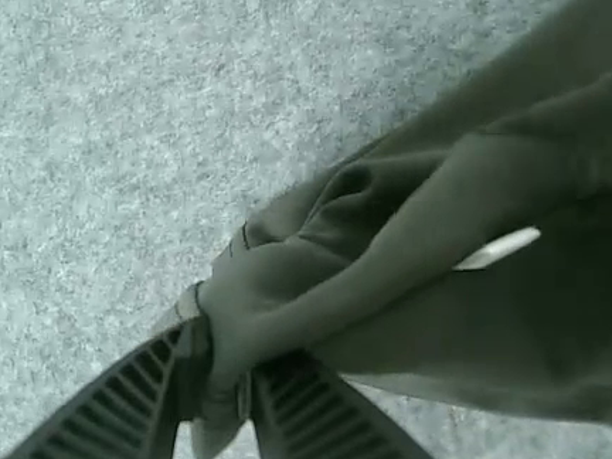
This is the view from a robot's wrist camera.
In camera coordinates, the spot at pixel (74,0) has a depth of 0.285 metres.
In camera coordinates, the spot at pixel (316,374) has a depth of 0.114 metres.
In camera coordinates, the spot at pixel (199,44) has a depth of 0.267 metres.
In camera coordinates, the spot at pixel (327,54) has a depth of 0.250 metres.
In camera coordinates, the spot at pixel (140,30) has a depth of 0.275 metres.
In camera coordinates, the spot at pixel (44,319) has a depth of 0.283 metres.
